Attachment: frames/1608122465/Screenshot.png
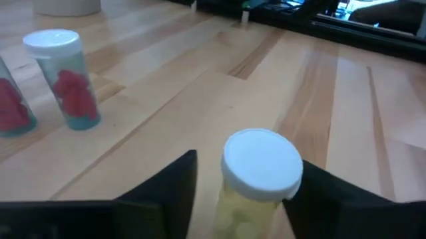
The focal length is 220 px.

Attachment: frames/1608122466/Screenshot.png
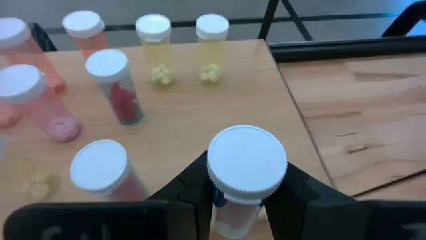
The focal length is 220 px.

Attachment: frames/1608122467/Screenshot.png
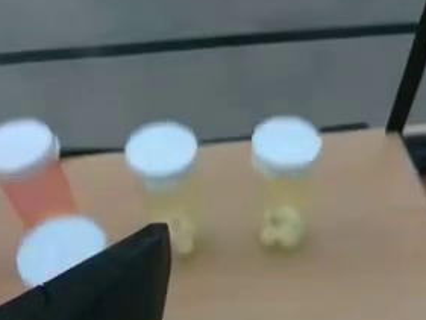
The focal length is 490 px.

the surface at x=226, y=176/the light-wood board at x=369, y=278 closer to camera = light-wood board at x=369, y=278
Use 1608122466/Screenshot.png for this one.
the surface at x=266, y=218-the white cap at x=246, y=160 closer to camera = white cap at x=246, y=160
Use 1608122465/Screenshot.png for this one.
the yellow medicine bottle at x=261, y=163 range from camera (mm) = 71
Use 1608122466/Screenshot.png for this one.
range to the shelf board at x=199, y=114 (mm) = 200
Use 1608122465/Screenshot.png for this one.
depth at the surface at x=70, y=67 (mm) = 128
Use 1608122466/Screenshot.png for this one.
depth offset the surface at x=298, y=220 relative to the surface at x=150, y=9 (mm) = -1870
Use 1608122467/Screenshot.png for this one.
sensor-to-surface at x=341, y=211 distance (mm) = 237
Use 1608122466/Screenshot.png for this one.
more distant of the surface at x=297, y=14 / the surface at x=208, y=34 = surface at x=297, y=14
